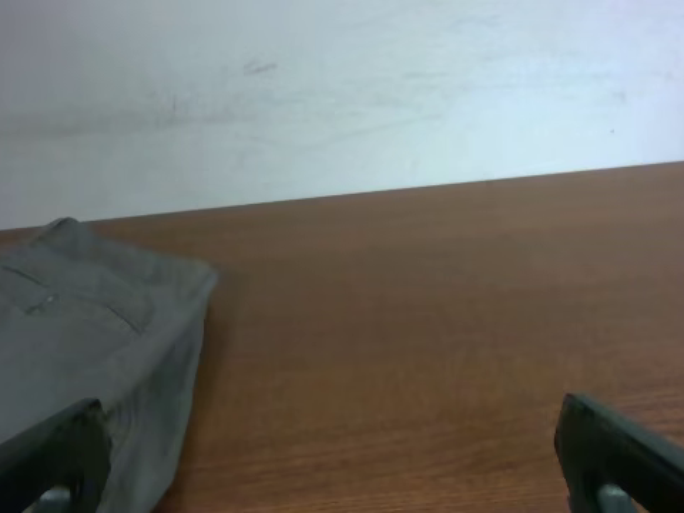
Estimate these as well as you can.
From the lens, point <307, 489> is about 26 cm away.
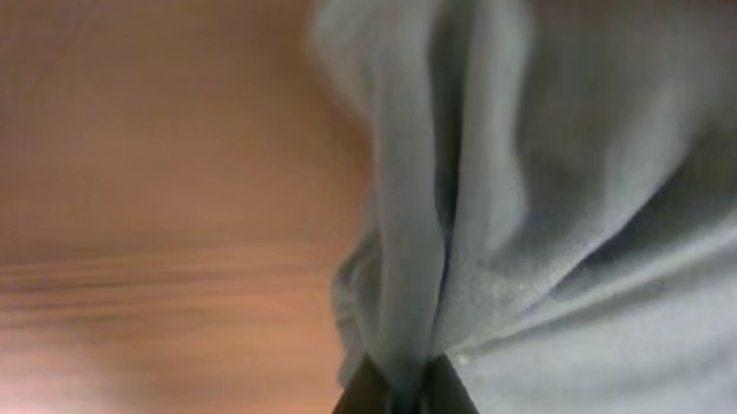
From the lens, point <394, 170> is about 29 cm away.
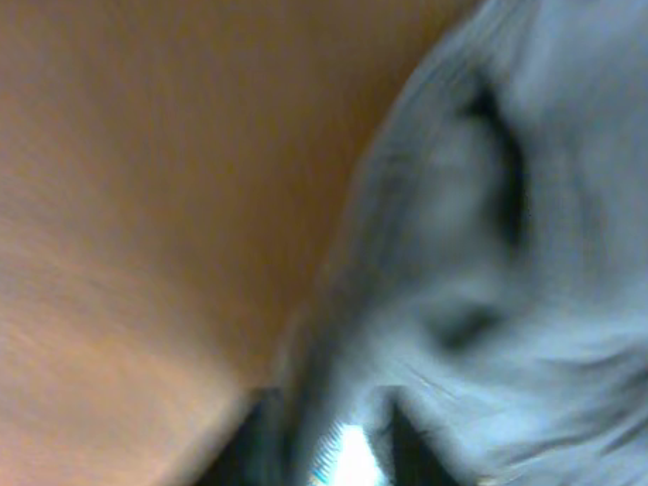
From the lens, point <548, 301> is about 22 cm away.
